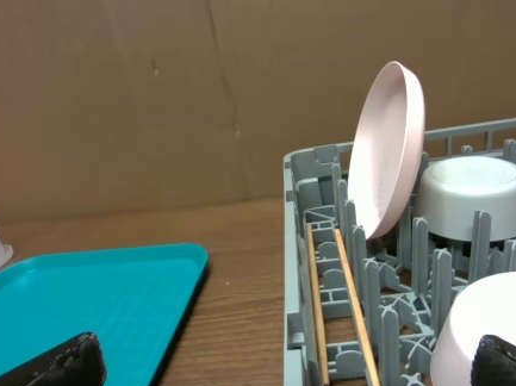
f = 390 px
What is the depth gap between the gripper fingertips and the pinkish plate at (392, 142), along the approach direction only?
Options: 0.192 meters | 0.106 meters | 0.347 meters
0.347 meters
My fingers vs the grey-green bowl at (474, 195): how far apart, left to right?
Options: 0.168 meters right | 0.168 meters left
0.168 meters right
Measure the sideways offset of the pinkish plate from the jaws.
Options: 0.114 meters right | 0.114 meters left
0.114 meters right
How far forward must the end effector still travel before its fingertips draw even with the grey-green bowl?
Options: 0.123 meters | 0.515 meters | 0.252 meters | 1.055 meters
0.252 meters
